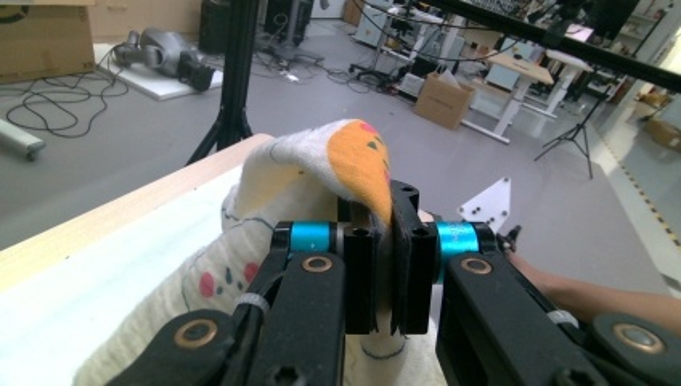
pixel (543, 127) camera range (metres) = 4.09
nearest pick (pixel (118, 90), pixel (524, 66)) = pixel (118, 90)
nearest pick (pixel (652, 163), pixel (524, 179)) = pixel (524, 179)
